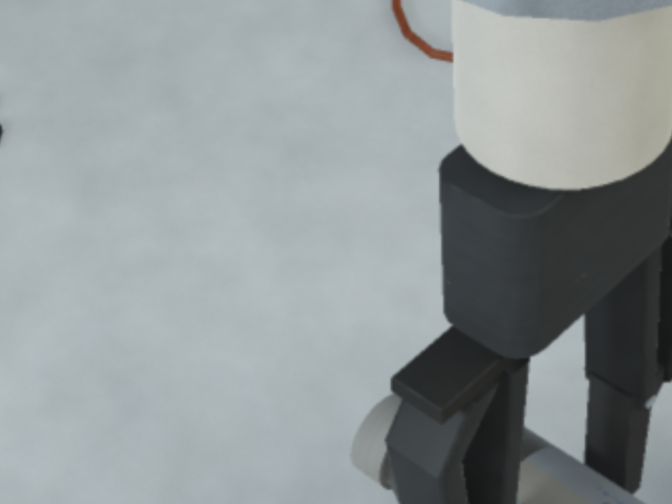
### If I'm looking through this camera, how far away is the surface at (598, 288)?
Roughly 16 inches from the viewpoint.

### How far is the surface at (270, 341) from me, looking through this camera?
28 inches, roughly.

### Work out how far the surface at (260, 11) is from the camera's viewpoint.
33 inches.

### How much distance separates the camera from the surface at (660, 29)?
That's 14 inches.

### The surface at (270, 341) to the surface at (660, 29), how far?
approx 15 inches

